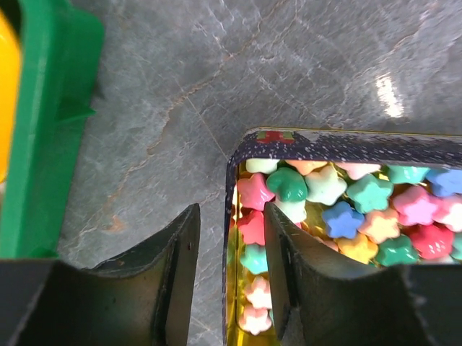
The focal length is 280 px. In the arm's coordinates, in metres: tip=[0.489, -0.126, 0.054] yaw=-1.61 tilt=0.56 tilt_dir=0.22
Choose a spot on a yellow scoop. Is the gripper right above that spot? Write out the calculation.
Yellow scoop: pixel (10, 86)
Spot straight below the gripper: (238, 192)
Error right in the image ≈ -0.117 m
Error up in the image ≈ 0.062 m
Image right, in the arm's axes = (cos(yaw), sin(yaw)) = (cos(-1.61), sin(-1.61)) = (-0.039, -0.999)
Image up, in the arm's axes = (-sin(yaw), cos(yaw)) = (0.999, -0.039)
Move = error right × image right + error up × image up = -0.117 × (-0.039, -0.999) + 0.062 × (0.999, -0.039) = (0.067, 0.114) m
Target = tip + move = (0.489, -0.126) + (0.067, 0.114) = (0.556, -0.012) m
Length of the move = √(0.067² + 0.114²) = 0.132 m
Lined up (within 0.02 m)? 0.132 ≥ 0.02, so no
